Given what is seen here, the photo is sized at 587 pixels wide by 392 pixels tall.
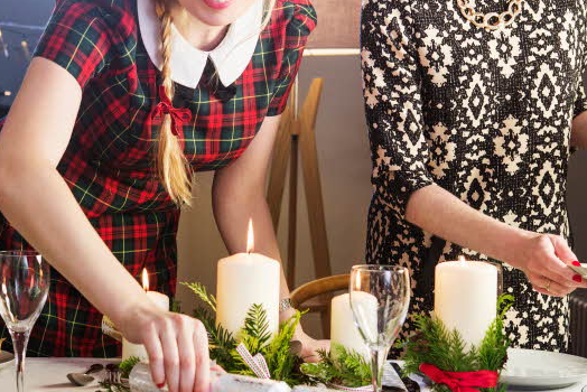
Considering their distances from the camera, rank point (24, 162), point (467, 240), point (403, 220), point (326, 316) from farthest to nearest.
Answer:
point (326, 316), point (403, 220), point (467, 240), point (24, 162)

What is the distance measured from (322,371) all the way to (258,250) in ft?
1.57

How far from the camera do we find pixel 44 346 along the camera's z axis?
1573mm

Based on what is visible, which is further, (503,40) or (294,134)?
(294,134)

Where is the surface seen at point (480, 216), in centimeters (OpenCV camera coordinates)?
(28, 3, 150)

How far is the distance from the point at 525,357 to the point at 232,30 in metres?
0.65

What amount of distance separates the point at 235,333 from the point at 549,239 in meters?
0.42

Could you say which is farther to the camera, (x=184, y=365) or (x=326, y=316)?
(x=326, y=316)

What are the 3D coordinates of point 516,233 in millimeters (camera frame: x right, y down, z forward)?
(306, 51, 1358)

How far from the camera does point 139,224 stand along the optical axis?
1631 mm

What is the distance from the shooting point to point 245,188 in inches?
63.9

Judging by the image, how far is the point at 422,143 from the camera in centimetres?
172

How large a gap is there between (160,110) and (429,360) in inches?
22.0

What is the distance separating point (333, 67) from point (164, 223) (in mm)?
2224

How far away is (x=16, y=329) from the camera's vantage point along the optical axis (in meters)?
1.11

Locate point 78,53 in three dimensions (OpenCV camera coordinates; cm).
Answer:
(-29, -20, 134)

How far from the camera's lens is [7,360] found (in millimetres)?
1353

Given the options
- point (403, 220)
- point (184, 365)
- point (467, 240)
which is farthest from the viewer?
point (403, 220)

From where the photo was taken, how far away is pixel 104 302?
1.11m

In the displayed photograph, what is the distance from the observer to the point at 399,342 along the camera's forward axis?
168cm

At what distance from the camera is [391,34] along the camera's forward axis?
1.73 m

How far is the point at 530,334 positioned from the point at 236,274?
2.81 ft

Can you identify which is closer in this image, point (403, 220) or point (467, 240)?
point (467, 240)
